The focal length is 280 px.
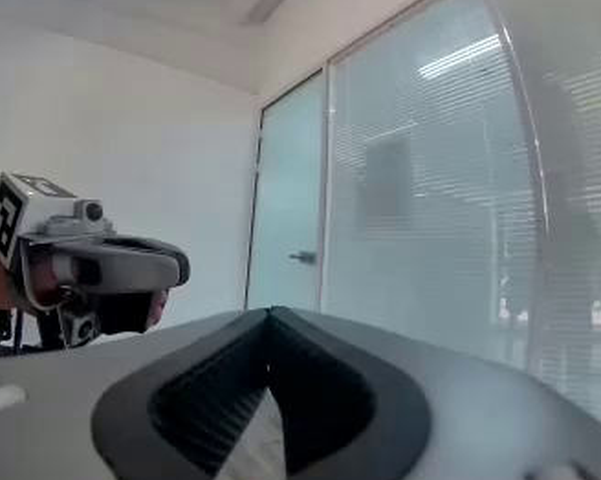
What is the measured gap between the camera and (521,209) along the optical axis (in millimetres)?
777

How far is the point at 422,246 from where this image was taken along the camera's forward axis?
107.6cm

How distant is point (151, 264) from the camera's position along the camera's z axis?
0.169 m

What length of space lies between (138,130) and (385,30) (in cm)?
178.1

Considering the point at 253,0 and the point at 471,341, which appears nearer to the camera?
the point at 471,341

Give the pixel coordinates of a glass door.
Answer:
(292, 211)

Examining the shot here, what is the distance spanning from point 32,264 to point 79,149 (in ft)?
6.573

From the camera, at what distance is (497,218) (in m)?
0.846

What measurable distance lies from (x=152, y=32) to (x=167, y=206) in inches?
58.93

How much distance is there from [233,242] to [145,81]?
57.24 inches

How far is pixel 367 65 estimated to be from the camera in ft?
4.173

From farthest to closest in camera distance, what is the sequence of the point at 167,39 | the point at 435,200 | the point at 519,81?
the point at 167,39 > the point at 435,200 > the point at 519,81

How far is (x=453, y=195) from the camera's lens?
0.973 metres

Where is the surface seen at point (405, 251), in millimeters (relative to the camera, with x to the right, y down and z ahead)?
(431, 58, 1134)

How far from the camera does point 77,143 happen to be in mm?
1504

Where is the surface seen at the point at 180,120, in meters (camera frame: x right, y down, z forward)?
(-0.926, -0.899, 1.871)

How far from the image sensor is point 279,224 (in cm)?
186.1

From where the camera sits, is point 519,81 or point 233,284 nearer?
point 519,81
